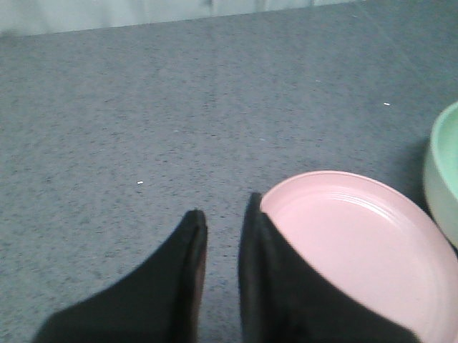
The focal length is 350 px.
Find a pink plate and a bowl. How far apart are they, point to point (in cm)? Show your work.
Pink plate: pixel (356, 230), depth ≈ 37.1 cm
Bowl: pixel (442, 214), depth ≈ 31.9 cm
Difference across the image ≈ 6.4 cm
Depth difference = 37.1 − 31.9 = 5.2 cm
Distance = √(difference across the image² + depth difference²) = √(6.4² + 5.2²) = 8.2 cm
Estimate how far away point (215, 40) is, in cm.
59.6
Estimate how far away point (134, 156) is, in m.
0.44
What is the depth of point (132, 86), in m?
0.52
